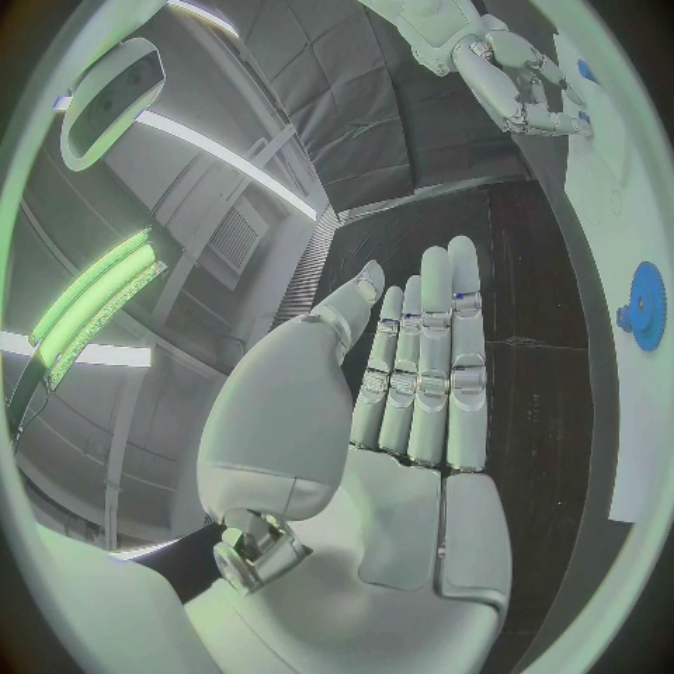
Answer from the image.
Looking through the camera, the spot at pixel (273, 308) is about 5.4 ft away.
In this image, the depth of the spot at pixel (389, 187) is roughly 3.4 ft.
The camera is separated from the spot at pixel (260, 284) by 5.3 ft.
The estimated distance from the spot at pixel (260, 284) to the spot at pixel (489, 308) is 5.5 ft.
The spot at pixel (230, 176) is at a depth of 4.4 ft.
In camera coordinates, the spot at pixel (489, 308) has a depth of 2.0 ft.
